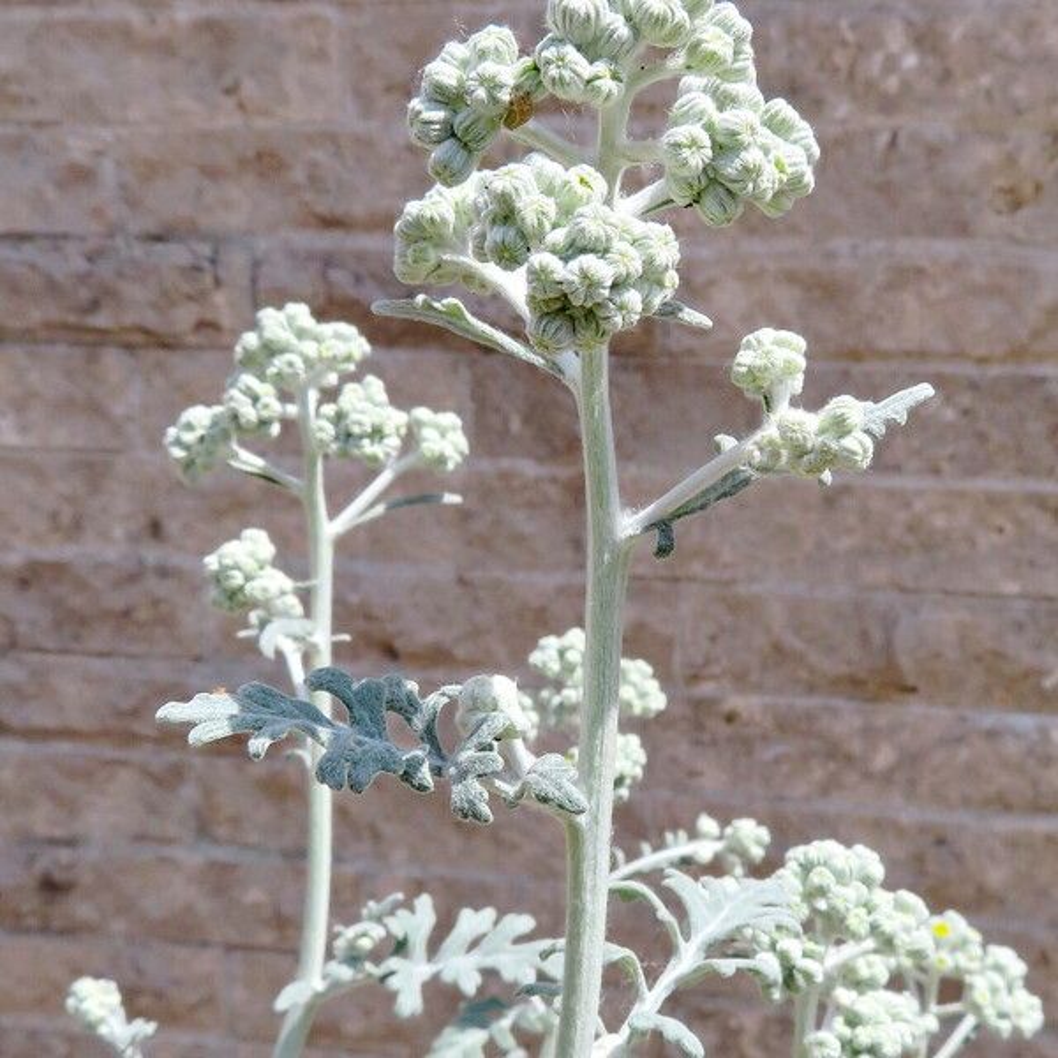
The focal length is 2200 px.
1. Can I get the width of the hairy stem at pixel (595, 715)?
7 millimeters
2. The flower head at pixel (298, 348) — real length?
[a] 41 millimeters
[b] 81 millimeters
[c] 20 millimeters
[a] 41 millimeters
3. Quick one: depth of the flower head at pixel (298, 348)?
[a] 465 millimeters
[b] 665 millimeters
[c] 949 millimeters
[d] 1354 millimeters
[b] 665 millimeters
4. what depth is the hairy stem at pixel (595, 715) at
[a] 499 millimeters
[b] 1027 millimeters
[a] 499 millimeters
5. How far is the hairy stem at pixel (595, 715) away from the fuzzy leaf at pixel (247, 718)?
[a] 17 millimeters
[b] 37 millimeters
[c] 8 millimeters
[d] 78 millimeters
[d] 78 millimeters
